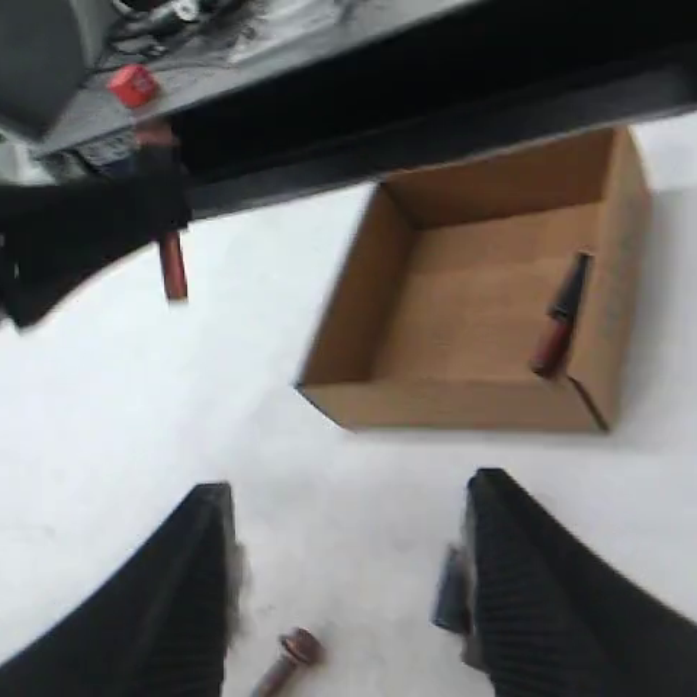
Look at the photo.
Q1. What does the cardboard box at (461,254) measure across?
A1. The real width of the cardboard box at (461,254) is roughly 156mm.

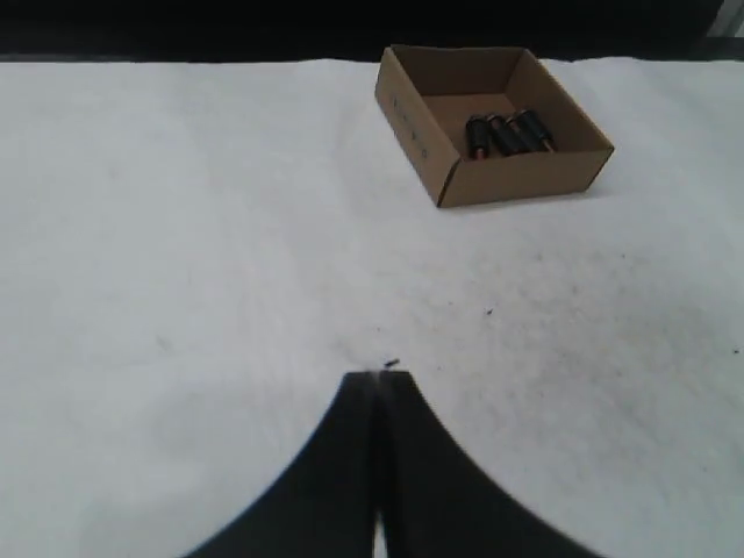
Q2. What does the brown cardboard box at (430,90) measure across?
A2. The real width of the brown cardboard box at (430,90) is roughly 174mm.

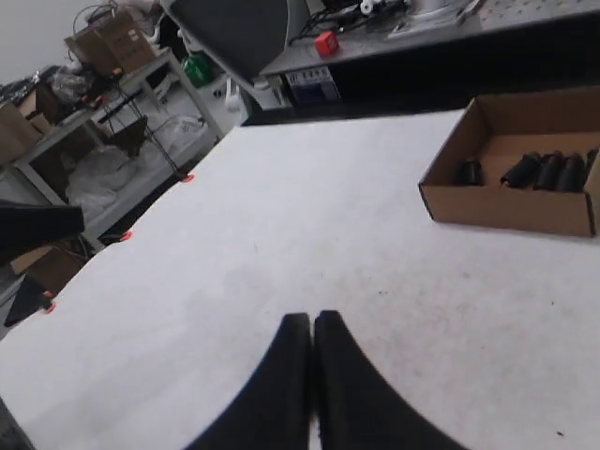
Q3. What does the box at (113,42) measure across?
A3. The real width of the box at (113,42) is roughly 271mm.

